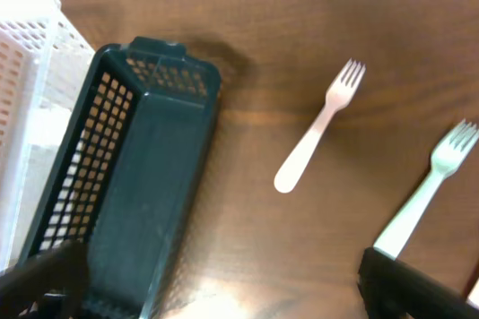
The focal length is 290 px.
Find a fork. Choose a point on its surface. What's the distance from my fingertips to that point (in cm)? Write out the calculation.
Where the fingertips would meet: pixel (220, 266), depth ≈ 9.5 cm
Fork: pixel (344, 86), depth ≈ 31.8 cm
Ahead = object depth − fingertip depth = 31.8 − 9.5 = 22.3 cm
Right of the fingertips ≈ 13.5 cm
Down from the fingertips ≈ -11.6 cm
Distance = √(ahead² + right² + down²) = √(22.3² + 13.5² + (-11.6)²) = 28.5 cm
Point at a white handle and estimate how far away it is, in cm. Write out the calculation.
Position in the image: (290, 173)
Edges: (279, 191), (328, 108)
Size in the image = √((328 − 279)² + (191 − 108)²) = 96 px
True size ≈ 10.5 cm
Distance from the camera = focal length × true size ÷ size in the image = 290 × 10.5 ÷ 96 = 31.7 cm
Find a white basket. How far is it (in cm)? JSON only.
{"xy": [21, 54], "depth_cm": 38.0}
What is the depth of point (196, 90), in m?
0.307
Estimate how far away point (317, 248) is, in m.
0.295
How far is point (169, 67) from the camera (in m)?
0.279
